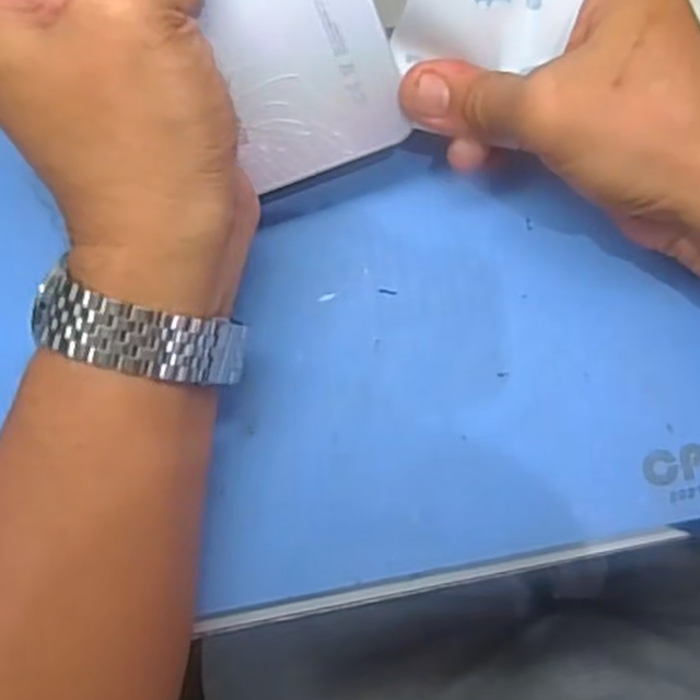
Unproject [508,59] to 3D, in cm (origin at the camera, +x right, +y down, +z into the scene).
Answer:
(5.7, -10.3, 28.7)

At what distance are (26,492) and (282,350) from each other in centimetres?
10.6

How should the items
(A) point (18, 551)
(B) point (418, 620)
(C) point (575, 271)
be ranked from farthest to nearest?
(B) point (418, 620) > (C) point (575, 271) > (A) point (18, 551)

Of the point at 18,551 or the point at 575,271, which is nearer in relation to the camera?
the point at 18,551

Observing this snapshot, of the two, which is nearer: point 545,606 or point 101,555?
point 101,555

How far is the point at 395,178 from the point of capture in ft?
1.110

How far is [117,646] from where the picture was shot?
270 millimetres

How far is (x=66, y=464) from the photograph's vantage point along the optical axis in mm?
265

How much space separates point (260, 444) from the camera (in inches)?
13.05

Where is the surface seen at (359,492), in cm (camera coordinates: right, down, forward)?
(0.6, 5.5, 32.7)

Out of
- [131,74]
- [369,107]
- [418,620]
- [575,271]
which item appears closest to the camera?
[131,74]

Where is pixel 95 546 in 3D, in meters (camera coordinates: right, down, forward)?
(-0.073, 0.059, 0.265)

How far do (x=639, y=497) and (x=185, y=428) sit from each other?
0.172 m

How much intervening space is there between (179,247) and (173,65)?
53mm

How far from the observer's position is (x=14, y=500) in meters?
0.267

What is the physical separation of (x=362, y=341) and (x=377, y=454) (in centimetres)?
4.5

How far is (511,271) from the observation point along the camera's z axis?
32.8 cm

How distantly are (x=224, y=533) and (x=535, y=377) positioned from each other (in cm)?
13.3

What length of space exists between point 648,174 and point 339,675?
343 mm

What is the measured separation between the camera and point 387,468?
1.071 ft

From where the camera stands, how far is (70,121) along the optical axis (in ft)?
0.797

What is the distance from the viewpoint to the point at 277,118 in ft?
0.968
